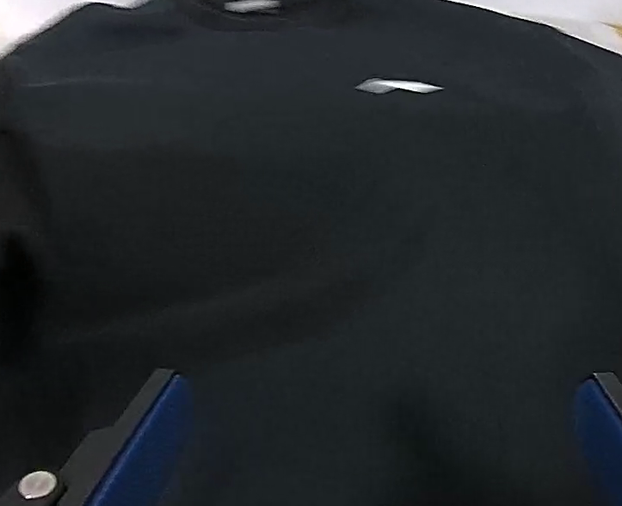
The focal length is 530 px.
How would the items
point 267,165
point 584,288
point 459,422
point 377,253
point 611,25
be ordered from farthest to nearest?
point 611,25 > point 267,165 > point 377,253 > point 584,288 > point 459,422

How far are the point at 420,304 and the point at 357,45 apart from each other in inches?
9.88

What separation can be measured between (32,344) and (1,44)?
0.453 m

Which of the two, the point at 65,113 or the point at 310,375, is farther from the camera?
the point at 65,113

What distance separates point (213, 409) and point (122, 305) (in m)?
0.075

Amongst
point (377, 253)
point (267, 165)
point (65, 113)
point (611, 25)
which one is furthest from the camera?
point (611, 25)

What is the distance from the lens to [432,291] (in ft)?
0.751

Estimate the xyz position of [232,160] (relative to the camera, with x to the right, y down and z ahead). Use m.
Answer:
(-0.047, -0.054, 0.308)

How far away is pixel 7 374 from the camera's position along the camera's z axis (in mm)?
213

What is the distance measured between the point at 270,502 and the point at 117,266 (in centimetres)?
14.5

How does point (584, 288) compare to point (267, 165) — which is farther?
point (267, 165)

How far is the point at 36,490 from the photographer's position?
0.236 ft

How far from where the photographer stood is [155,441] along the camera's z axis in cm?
9.8

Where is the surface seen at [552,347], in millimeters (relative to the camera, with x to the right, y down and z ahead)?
(99, 40, 200)

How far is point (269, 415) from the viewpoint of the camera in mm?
196

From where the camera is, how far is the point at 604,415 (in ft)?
0.296

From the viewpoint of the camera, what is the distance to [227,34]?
426 mm

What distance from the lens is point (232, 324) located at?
22.5 centimetres

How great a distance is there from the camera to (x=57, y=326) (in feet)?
0.759

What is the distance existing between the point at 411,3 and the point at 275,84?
170 millimetres

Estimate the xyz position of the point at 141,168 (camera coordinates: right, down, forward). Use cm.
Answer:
(-10.5, -5.1, 31.1)

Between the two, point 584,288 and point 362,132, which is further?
point 362,132

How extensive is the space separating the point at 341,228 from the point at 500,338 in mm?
96
